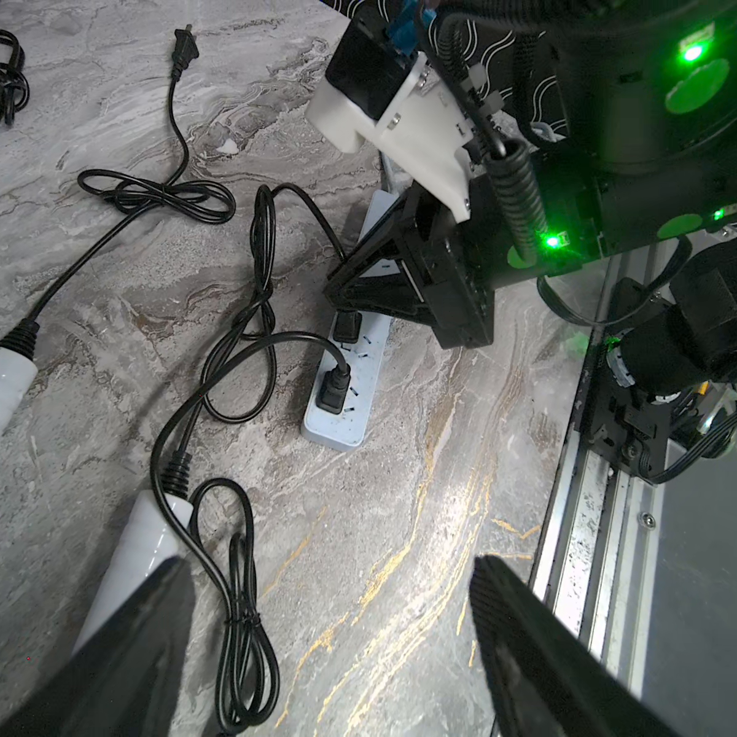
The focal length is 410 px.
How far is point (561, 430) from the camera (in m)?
0.35
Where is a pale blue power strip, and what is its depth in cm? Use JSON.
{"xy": [338, 431], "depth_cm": 28.7}
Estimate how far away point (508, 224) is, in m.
0.18
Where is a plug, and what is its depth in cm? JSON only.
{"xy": [334, 387], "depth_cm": 29.4}
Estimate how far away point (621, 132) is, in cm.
15.6
